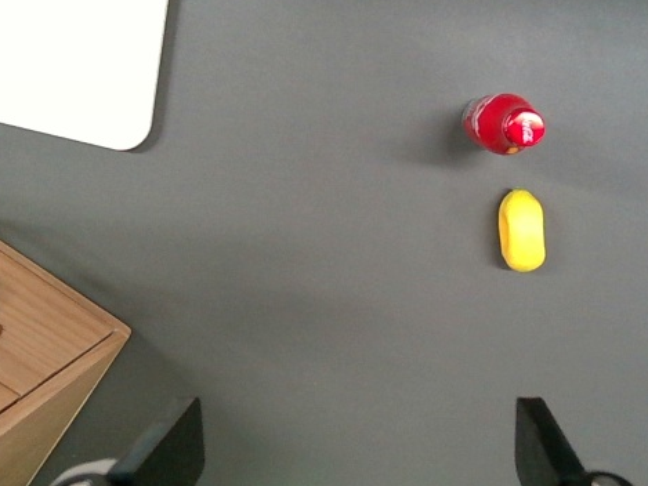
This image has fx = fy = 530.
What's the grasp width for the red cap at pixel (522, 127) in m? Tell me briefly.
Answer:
A grasp on the red cap at pixel (522, 127) requires a jaw opening of about 0.029m.
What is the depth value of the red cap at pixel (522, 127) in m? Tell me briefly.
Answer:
The red cap at pixel (522, 127) is at a depth of 0.376m.
